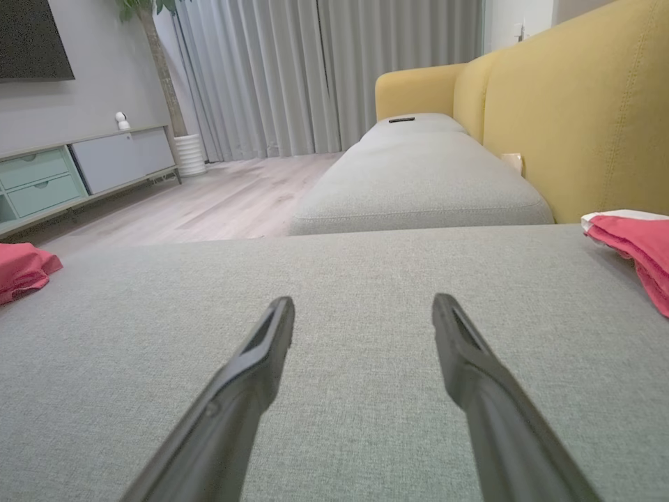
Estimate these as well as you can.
point (267, 96) depth ... 12.8 ft
point (197, 47) distance to camera ... 12.6 ft
farther from lens, point (480, 208) or point (24, 446) ... Point (480, 208)
point (267, 96) / point (480, 208) distance ... 12.3 ft
point (289, 267) depth estimate ... 1.3 ft
